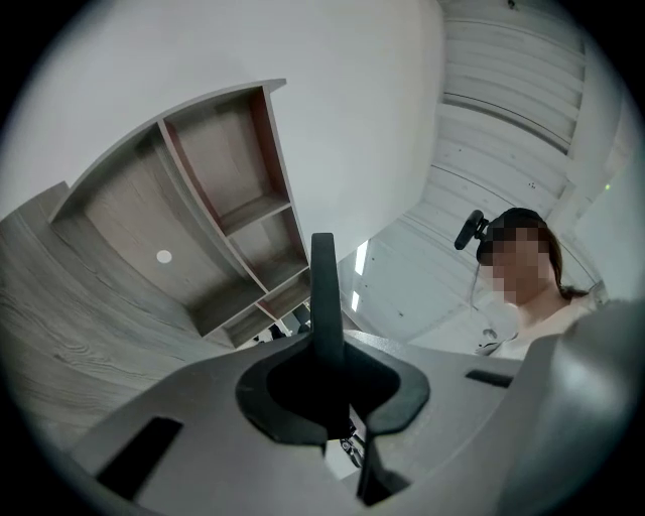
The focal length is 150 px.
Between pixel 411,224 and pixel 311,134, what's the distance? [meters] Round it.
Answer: about 1.7 m
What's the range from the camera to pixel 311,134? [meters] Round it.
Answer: about 0.5 m
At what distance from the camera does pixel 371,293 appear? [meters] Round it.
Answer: about 3.2 m
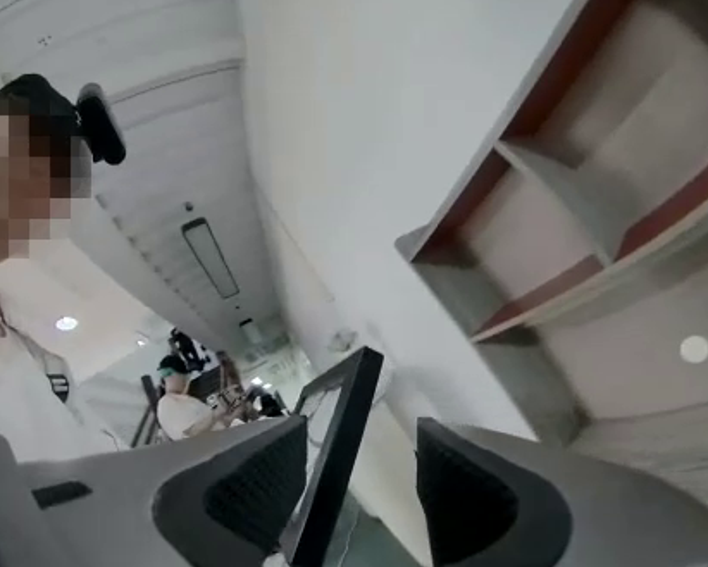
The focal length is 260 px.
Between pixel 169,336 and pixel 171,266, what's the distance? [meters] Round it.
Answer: about 3.2 m
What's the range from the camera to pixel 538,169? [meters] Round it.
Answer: about 0.3 m
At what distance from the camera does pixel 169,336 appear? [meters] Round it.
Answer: about 4.5 m
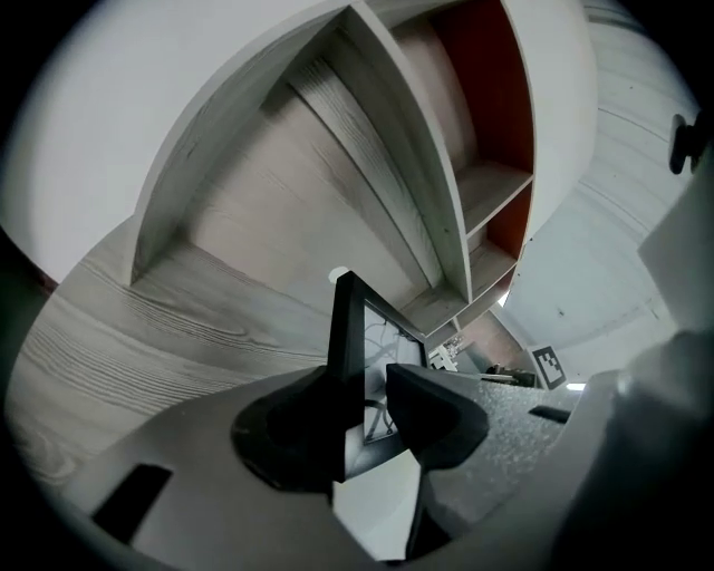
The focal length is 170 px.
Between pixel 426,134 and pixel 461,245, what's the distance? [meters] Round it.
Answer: about 0.2 m
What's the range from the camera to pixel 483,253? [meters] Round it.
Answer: about 0.5 m
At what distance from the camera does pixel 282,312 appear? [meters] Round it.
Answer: about 0.3 m
